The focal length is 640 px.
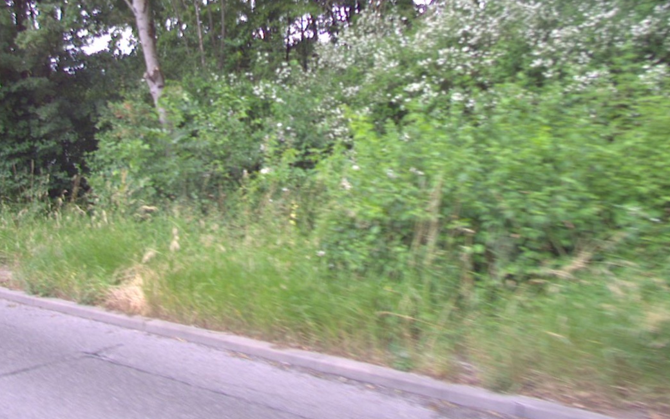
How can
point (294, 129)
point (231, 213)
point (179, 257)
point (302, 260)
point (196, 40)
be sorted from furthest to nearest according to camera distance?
point (196, 40) → point (294, 129) → point (231, 213) → point (179, 257) → point (302, 260)

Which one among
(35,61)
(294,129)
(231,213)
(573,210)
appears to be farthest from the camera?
(35,61)

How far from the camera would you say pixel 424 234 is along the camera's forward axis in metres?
5.95

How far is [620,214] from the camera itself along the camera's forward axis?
5.52 metres

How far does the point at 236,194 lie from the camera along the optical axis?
873 centimetres

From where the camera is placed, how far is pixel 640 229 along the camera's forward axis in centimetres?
522

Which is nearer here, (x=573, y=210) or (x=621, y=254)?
(x=573, y=210)

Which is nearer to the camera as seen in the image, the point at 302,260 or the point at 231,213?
the point at 302,260

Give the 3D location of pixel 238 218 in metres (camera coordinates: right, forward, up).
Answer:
(-1.31, 8.57, -0.12)

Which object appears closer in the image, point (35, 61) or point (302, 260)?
point (302, 260)

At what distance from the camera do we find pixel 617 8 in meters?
9.40

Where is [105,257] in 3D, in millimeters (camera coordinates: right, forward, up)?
(-2536, 6863, -532)

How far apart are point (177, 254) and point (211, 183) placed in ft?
8.41

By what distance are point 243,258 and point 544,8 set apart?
6513mm

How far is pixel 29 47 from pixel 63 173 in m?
3.49

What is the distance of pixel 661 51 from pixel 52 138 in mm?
10639

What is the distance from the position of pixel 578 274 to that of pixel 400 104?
297 inches

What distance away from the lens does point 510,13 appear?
437 inches

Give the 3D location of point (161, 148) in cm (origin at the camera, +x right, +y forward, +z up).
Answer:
(-290, 1043, 98)

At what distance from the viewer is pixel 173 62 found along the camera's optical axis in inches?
757

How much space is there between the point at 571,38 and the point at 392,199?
5908 mm

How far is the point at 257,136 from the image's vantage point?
10.9m

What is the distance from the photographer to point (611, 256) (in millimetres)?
5770
